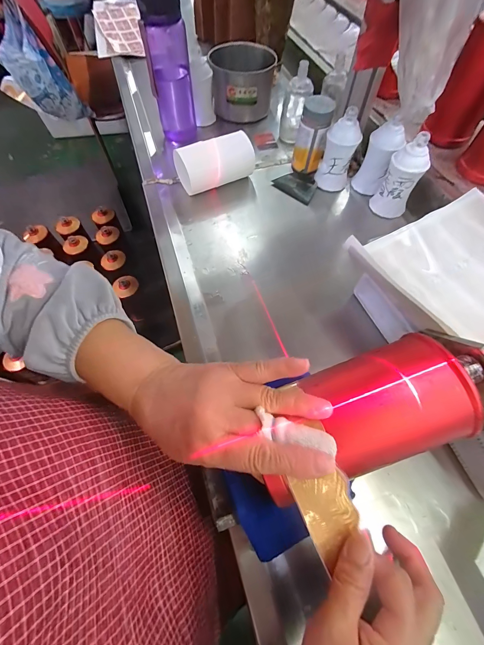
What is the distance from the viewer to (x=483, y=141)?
472 millimetres

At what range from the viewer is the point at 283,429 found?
19.1cm

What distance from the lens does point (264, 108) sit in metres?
0.617

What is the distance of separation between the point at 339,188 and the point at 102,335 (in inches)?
19.40

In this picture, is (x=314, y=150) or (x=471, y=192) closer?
(x=471, y=192)

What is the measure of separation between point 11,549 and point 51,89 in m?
1.362

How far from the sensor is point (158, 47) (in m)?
0.483

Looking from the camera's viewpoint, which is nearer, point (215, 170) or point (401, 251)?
point (401, 251)

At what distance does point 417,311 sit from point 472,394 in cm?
11.8

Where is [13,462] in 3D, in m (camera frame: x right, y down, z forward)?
(-0.130, 0.080, 0.157)

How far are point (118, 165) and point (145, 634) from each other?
201.3cm

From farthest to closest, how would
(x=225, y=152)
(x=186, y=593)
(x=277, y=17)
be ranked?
1. (x=277, y=17)
2. (x=225, y=152)
3. (x=186, y=593)

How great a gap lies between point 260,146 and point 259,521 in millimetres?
649

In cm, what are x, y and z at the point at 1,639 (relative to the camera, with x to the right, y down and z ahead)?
(-9.8, 13.0, 11.1)

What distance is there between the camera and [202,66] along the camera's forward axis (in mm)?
549

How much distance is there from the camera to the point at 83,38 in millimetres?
1976

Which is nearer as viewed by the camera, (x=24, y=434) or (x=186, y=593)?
(x=24, y=434)

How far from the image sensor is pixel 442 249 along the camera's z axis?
389mm

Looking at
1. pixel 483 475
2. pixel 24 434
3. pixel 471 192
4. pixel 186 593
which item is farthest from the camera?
pixel 471 192

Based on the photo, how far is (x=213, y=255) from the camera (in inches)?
17.60

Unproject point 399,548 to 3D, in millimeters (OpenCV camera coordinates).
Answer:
(122, 176, 218)

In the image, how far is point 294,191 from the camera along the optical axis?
525 mm

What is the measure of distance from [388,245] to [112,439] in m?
0.389
